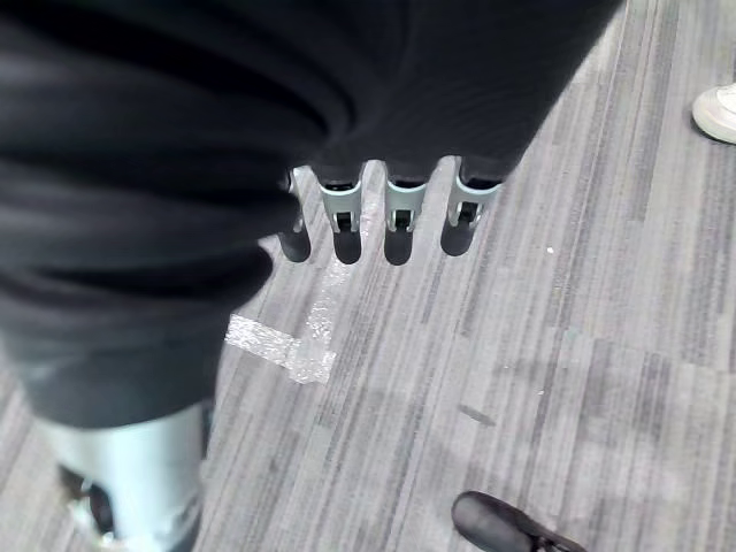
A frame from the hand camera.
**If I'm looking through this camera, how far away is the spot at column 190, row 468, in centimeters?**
I'd estimate 7.5cm.

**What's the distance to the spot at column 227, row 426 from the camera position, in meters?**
It's roughly 0.614m from the lens.

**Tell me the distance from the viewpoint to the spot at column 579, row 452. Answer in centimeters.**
The camera is 50.7cm from the spot at column 579, row 452.

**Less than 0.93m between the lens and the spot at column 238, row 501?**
yes

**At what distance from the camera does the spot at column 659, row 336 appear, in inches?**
About 20.6in.

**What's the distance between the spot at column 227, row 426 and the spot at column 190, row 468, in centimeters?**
~59.7cm

